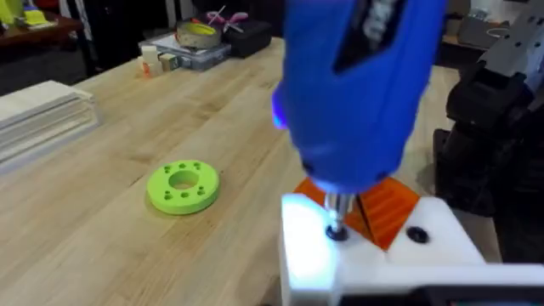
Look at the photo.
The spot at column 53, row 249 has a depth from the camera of 32 centimeters.
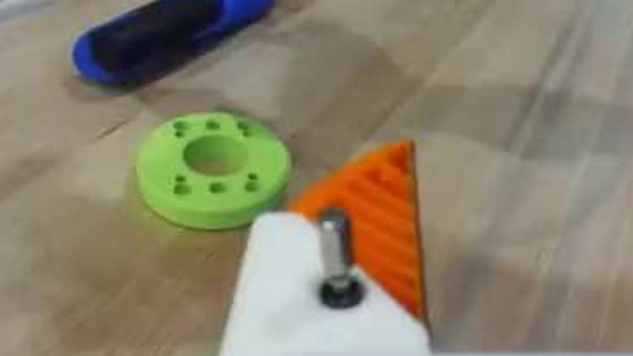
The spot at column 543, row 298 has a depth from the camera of 36 centimeters.
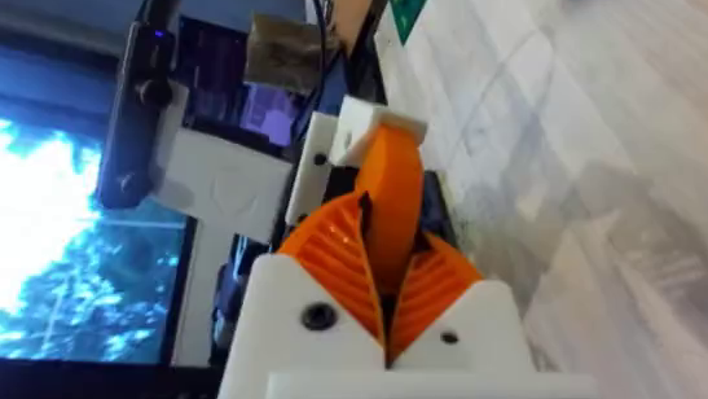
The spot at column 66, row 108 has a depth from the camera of 292 centimeters.
